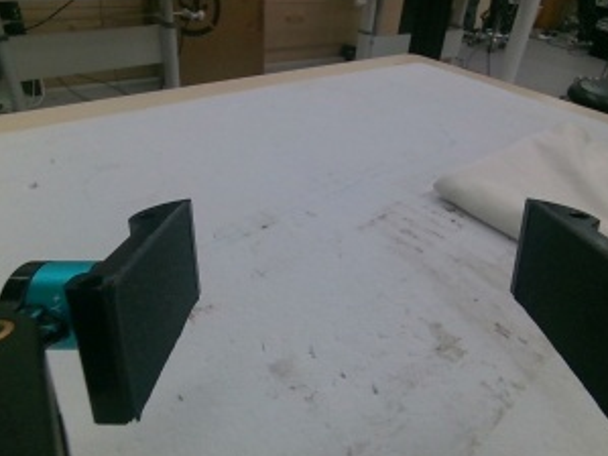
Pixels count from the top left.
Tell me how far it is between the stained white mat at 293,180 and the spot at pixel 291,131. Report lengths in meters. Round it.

Just about 0.09 meters.

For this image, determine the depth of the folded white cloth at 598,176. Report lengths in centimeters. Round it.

I'd estimate 35 centimeters.

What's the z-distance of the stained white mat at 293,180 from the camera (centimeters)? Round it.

31 centimeters or so.

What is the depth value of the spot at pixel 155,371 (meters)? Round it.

0.08 meters or so.

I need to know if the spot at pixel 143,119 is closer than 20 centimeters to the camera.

no

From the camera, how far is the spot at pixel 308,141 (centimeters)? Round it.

It's about 37 centimeters away.

